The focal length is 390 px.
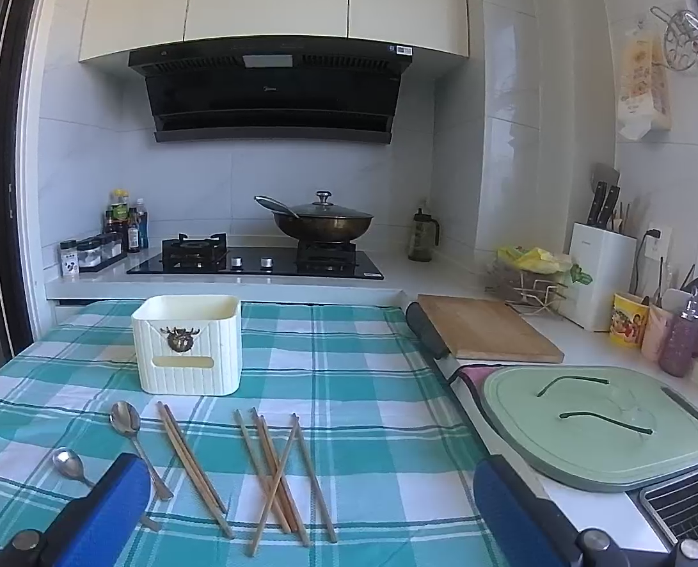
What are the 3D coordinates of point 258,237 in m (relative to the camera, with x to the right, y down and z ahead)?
(-0.356, -0.188, 1.526)

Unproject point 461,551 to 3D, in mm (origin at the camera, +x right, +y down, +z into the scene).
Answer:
(118, 254, 306)

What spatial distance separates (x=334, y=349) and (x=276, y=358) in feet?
0.391

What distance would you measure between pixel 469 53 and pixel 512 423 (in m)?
1.138

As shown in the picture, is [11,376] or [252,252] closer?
[11,376]

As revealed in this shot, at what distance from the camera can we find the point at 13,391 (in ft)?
1.549

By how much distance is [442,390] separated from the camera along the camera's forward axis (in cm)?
62.4

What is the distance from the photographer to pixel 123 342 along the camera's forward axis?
710mm

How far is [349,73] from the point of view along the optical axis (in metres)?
1.216

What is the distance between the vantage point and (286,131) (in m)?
1.358

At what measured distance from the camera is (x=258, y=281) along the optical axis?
39.67 inches

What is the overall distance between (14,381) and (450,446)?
2.424 ft

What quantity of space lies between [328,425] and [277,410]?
0.261 ft

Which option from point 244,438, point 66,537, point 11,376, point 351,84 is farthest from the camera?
point 351,84

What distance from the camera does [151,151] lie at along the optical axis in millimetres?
1393

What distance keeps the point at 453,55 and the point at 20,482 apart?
1.449 metres

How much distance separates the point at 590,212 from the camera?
0.850 m

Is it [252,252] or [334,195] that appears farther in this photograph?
[334,195]

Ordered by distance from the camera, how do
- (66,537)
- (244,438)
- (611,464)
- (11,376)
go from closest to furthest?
(66,537) < (611,464) < (244,438) < (11,376)

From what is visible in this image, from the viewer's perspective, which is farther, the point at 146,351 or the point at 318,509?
the point at 146,351

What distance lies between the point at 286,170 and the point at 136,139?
2.109 feet

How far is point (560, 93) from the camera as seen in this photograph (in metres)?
0.907

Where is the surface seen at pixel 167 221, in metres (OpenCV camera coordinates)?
(-0.727, -0.272, 1.467)
